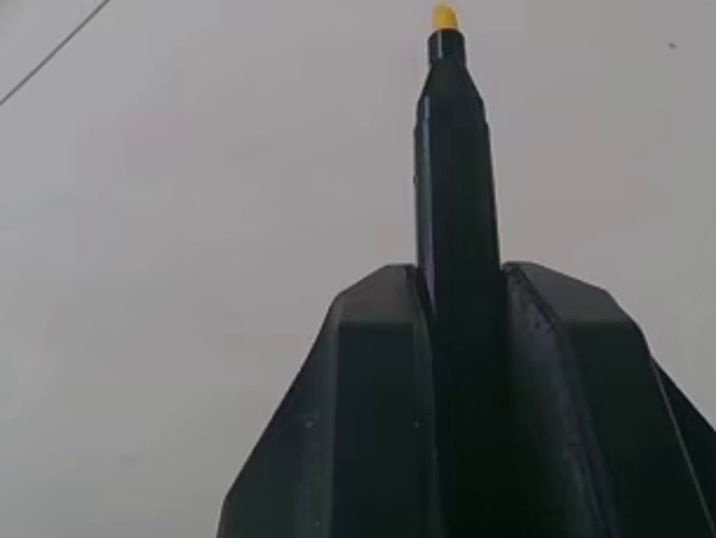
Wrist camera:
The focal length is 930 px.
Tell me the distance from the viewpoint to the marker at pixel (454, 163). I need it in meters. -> 0.104m
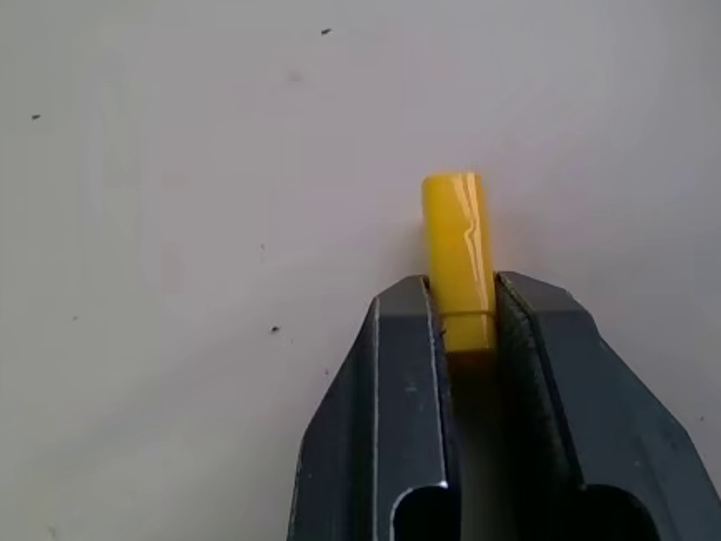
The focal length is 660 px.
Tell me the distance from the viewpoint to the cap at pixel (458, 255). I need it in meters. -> 0.097m
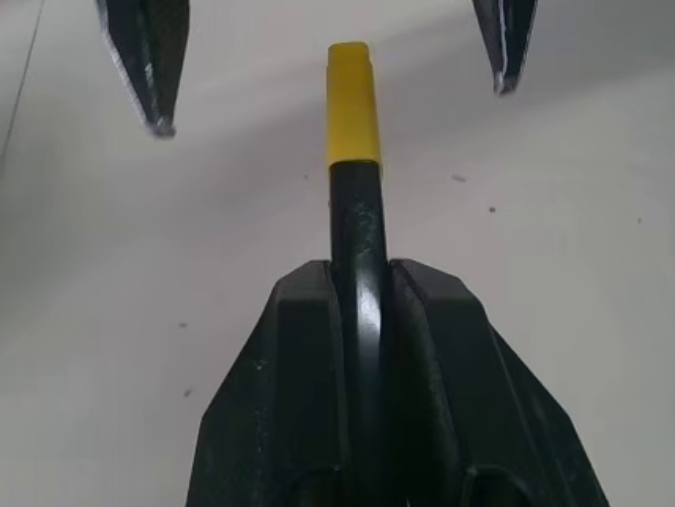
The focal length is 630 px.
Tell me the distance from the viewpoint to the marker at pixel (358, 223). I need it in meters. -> 0.101m
